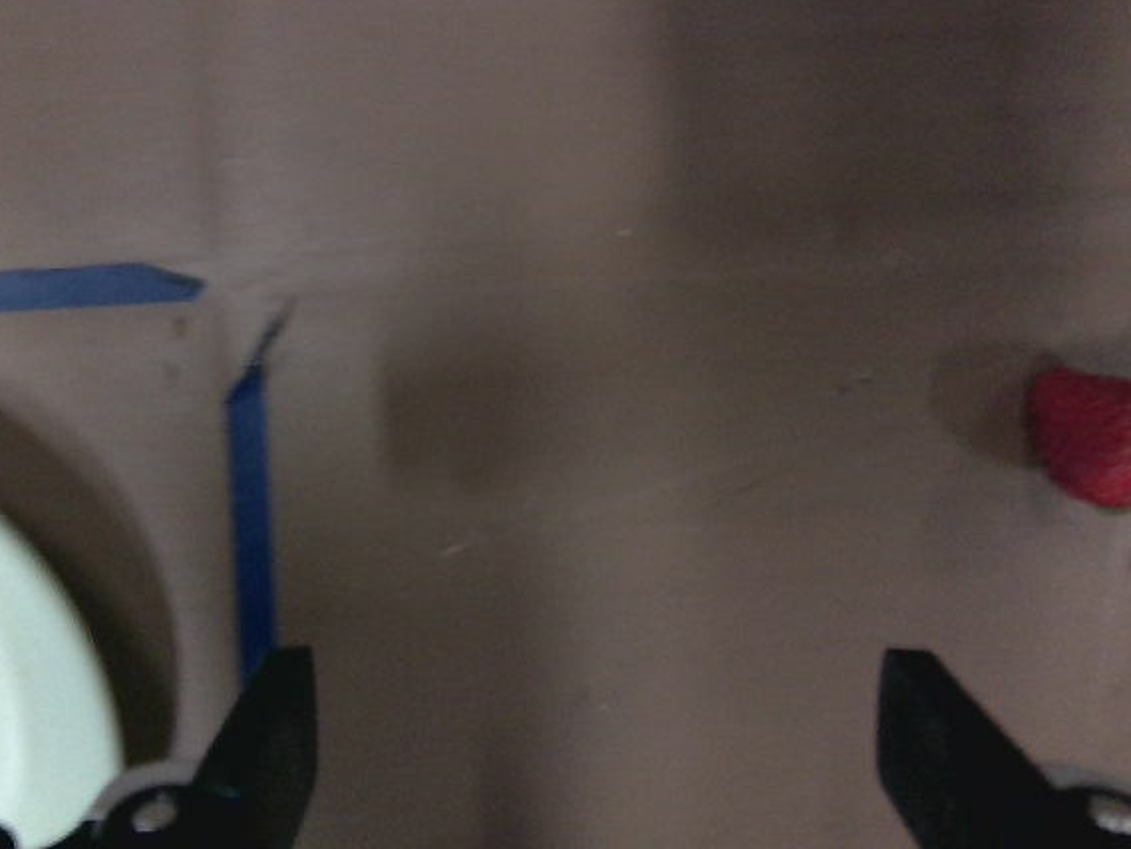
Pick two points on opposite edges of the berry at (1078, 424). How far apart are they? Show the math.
Physical size ~ 3.2 cm
Endpoints: (1078, 372), (1078, 498)
Size in pixels = 498 - 372 = 126 px
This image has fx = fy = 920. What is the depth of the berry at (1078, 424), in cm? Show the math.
Depth = focal length * physical size / size in pixels = 920 * 3.2 / 126 = 23.4 cm
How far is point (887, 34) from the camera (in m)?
0.21
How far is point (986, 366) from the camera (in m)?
0.23
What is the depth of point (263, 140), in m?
0.20
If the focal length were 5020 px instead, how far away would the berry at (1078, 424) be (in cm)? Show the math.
Depth = focal length * physical size / size in pixels = 5020 * 3.2 / 126 = 127.5 cm
